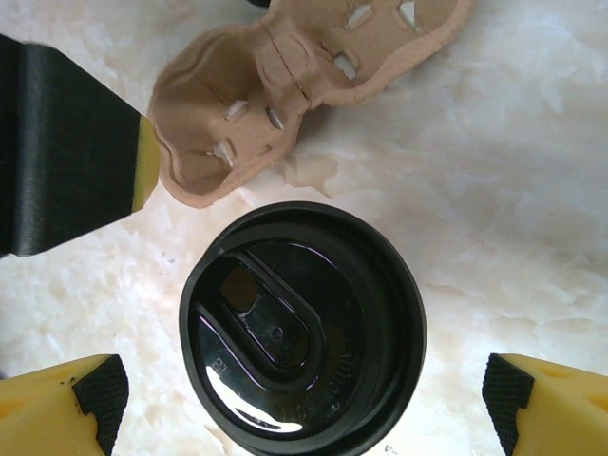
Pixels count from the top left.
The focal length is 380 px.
In this image, the depth of the surface at column 529, row 209 is roughly 20.0 centimeters.
In the real scene, the surface at column 155, row 367 and the surface at column 447, row 211 are separated by 23.8 centimeters, point to point.
The segment joining the surface at column 236, row 175 and the surface at column 529, row 209 has a length of 16.5 centimeters.
The surface at column 333, row 318 lies at roughly 11.7 centimeters from the camera.
Between the surface at column 480, row 262 and the surface at column 271, row 370, the one that lies farther from the camera is the surface at column 480, row 262.
Along the camera's viewing axis, the surface at column 155, row 367 is 28.3 centimeters out.
The z-distance from the camera to the surface at column 447, row 211 is 21.6 centimeters.
